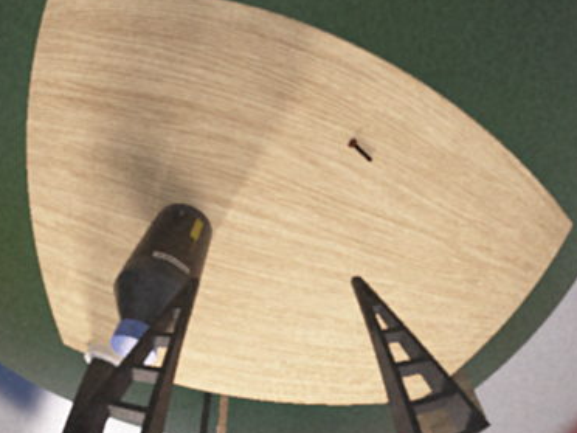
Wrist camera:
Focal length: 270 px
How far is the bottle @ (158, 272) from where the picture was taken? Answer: I'd say 15.3 centimetres.
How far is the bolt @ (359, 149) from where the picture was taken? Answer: I'd say 22.3 centimetres.
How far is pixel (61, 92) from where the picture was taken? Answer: I'd say 16.9 centimetres.
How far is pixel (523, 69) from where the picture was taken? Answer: I'd say 96.3 centimetres.
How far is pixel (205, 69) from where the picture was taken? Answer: I'd say 18.5 centimetres.
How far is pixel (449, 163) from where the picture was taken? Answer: I'd say 24.3 centimetres.
